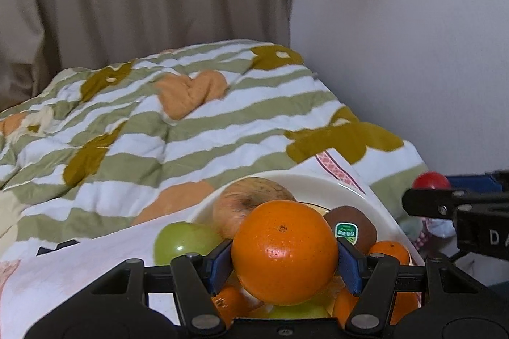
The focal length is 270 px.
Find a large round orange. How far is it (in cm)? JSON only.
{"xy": [284, 248], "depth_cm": 12.0}
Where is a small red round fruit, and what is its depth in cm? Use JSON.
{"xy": [431, 179], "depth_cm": 16.2}
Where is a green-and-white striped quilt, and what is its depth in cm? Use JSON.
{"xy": [111, 150], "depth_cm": 51.3}
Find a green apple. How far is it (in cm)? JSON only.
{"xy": [180, 238], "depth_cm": 16.6}
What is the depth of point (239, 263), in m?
0.127
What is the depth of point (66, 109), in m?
0.681
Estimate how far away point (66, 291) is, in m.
0.189
